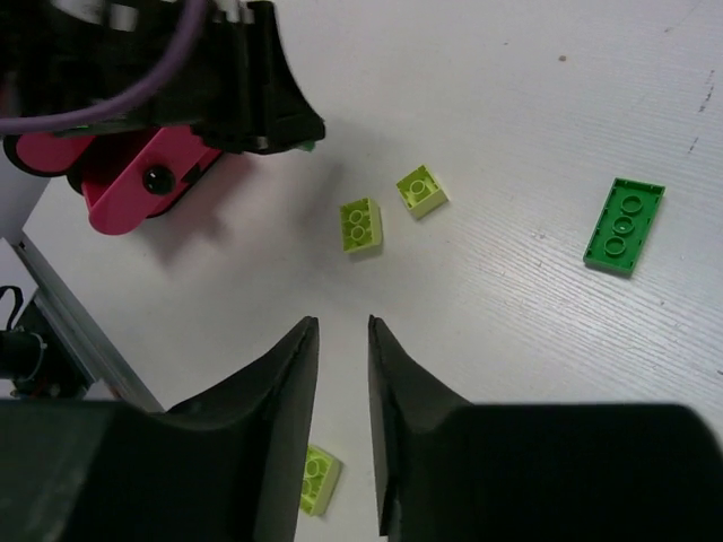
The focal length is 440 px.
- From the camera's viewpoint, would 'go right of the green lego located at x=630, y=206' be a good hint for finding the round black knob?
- no
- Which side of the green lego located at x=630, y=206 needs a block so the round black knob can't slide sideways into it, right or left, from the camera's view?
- left
